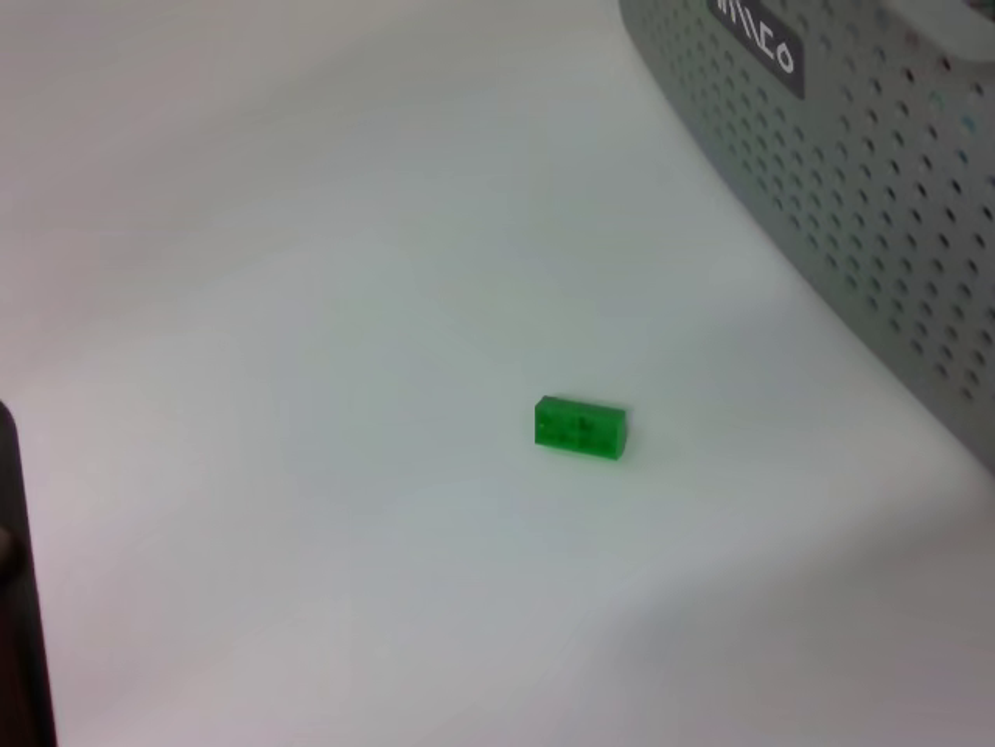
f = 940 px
the block @ column 579, row 428 overall length: 1.3 inches
width of the block @ column 579, row 428 in scene: 0.7 inches
